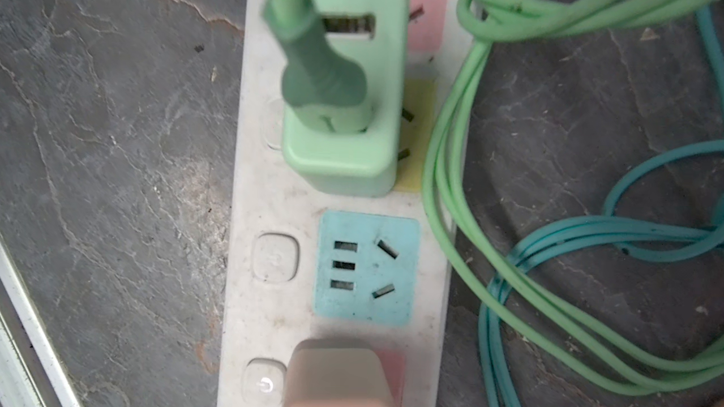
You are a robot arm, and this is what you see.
A horizontal line sweeps up the photo from the bottom edge. Which of the green charger at x=346, y=110 or the pink plug at x=338, y=405 does it touch first?
Answer:
the pink plug
A list sorted from nearest to farthest from the camera puts the green charger at x=346, y=110 before the bare blue socket at x=367, y=270. Is that order wrong or correct?
Answer:
correct
